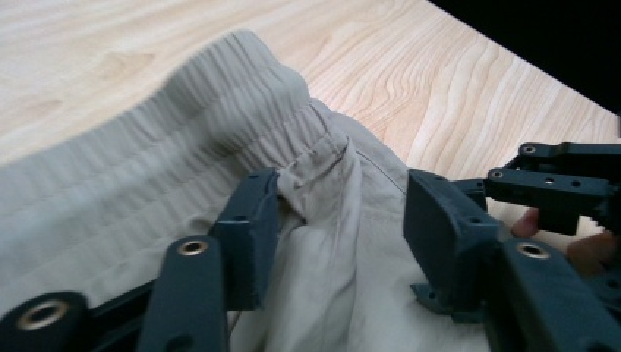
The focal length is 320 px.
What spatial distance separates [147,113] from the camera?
0.621 ft

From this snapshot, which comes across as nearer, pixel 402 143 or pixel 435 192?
pixel 435 192

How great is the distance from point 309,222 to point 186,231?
0.064 m

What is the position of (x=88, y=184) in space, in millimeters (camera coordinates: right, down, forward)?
(-115, 4, 164)

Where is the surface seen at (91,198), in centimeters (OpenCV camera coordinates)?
(-11.1, 1.1, 15.9)

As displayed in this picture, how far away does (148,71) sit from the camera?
216mm

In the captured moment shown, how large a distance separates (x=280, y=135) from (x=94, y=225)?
0.336 ft

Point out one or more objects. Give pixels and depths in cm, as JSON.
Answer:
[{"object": "ribbed waistband", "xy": [169, 138], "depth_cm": 18.6}]

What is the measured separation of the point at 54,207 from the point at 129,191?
0.104ft

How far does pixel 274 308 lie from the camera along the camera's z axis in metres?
0.134

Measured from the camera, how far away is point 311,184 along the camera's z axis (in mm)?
183

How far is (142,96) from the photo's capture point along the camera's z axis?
204mm

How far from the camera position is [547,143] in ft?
0.891

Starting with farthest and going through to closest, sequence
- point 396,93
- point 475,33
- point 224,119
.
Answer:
point 475,33
point 396,93
point 224,119

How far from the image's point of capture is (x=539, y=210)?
179 mm

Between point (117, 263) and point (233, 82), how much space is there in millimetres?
106

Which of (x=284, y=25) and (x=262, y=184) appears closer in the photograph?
(x=262, y=184)

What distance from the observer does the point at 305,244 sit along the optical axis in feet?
0.528
